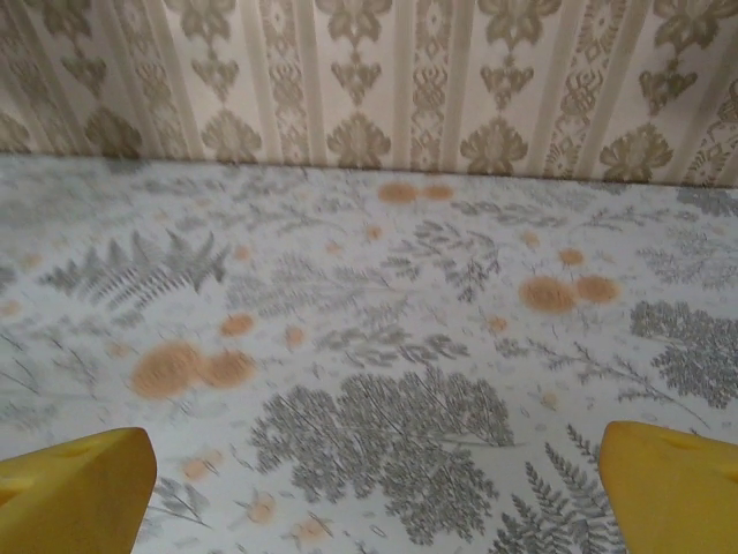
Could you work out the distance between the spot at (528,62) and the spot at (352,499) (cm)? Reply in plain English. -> Straight-line distance, the spot at (528,62) to the spot at (352,499): 38.8 cm.
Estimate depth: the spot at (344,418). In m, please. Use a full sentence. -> In camera coordinates, the spot at (344,418) has a depth of 0.276 m.
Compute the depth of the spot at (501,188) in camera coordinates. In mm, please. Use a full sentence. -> The camera is separated from the spot at (501,188) by 458 mm.
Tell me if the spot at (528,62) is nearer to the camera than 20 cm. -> No.
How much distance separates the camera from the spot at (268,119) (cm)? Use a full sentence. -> The spot at (268,119) sits 47.5 cm from the camera.
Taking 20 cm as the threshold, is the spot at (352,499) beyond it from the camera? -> Yes.
